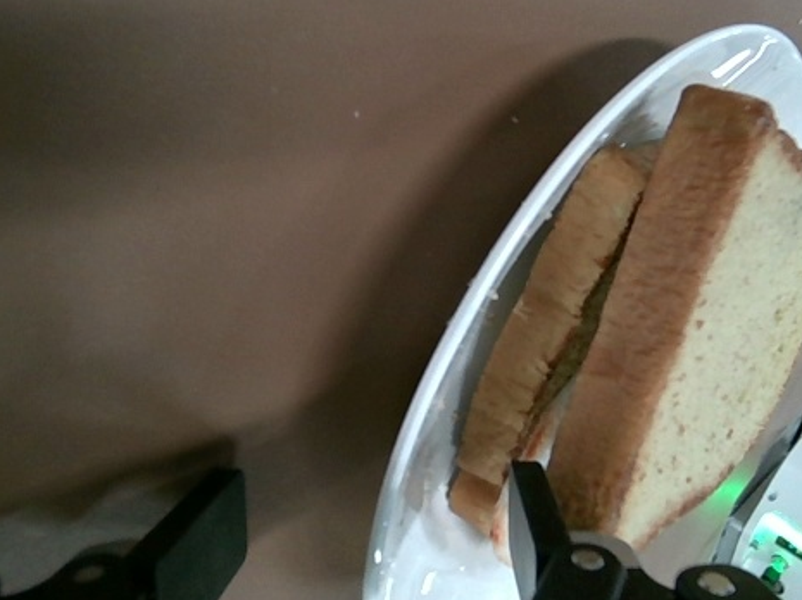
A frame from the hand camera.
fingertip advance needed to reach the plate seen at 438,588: 3.2 cm.
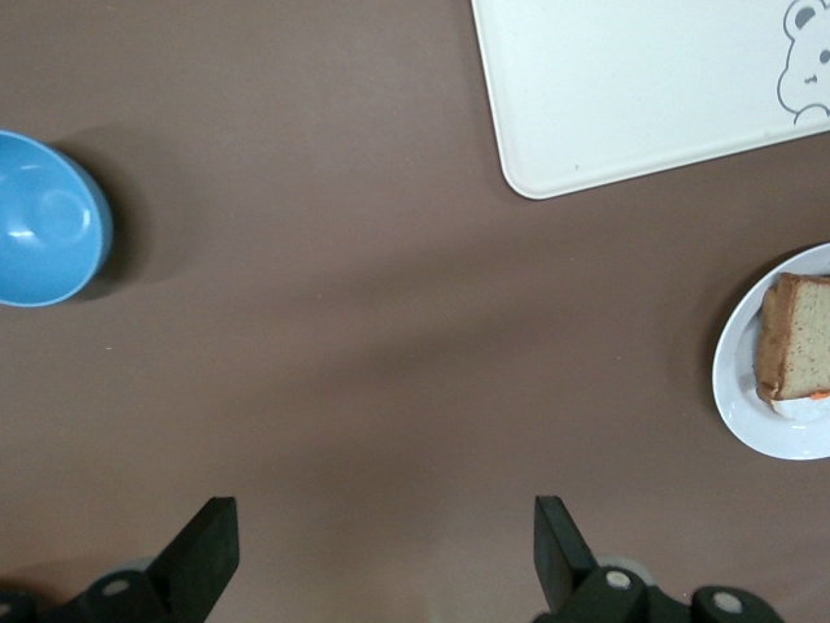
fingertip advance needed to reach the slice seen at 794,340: 27.3 cm.
